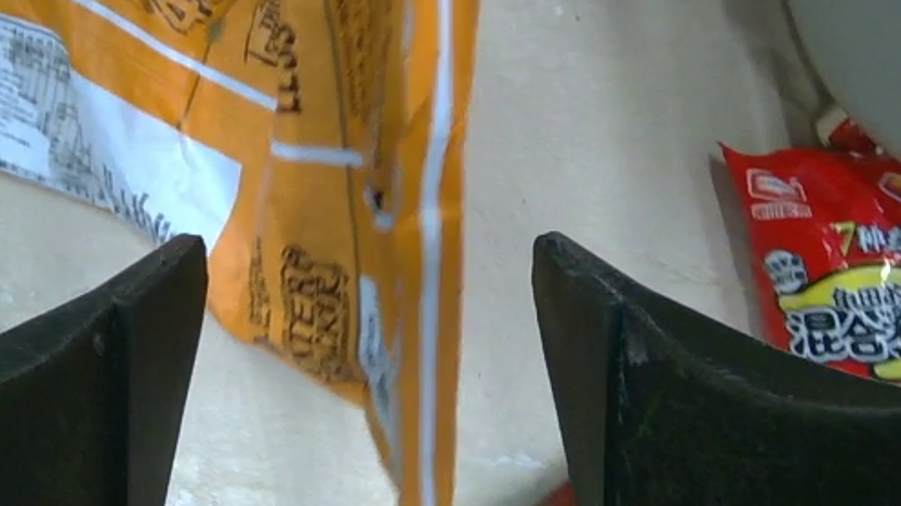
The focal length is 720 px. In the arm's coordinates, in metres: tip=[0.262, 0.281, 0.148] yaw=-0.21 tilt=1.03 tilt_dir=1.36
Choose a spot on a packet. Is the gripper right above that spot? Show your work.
Packet: at (166, 42)
Going straight down, the gripper lands at: (368, 247)
Gap right in the picture ≈ -0.070 m
Gap up in the picture ≈ 0.072 m
Picture right, in the arm's axes = (cos(yaw), sin(yaw)) = (cos(-0.21), sin(-0.21)) = (0.978, -0.208)
Picture up, in the arm's axes = (-sin(yaw), cos(yaw)) = (0.208, 0.978)
Move = gap right × picture right + gap up × picture up = -0.070 × (0.978, -0.208) + 0.072 × (0.208, 0.978) = (-0.053, 0.085) m
Goal = tip + move = (0.262, 0.281) + (-0.053, 0.085) = (0.209, 0.366) m
Length of the move = √((-0.053)² + 0.085²) = 0.100 m
Lined up (within 0.02 m)? 0.100 ≥ 0.02, so no
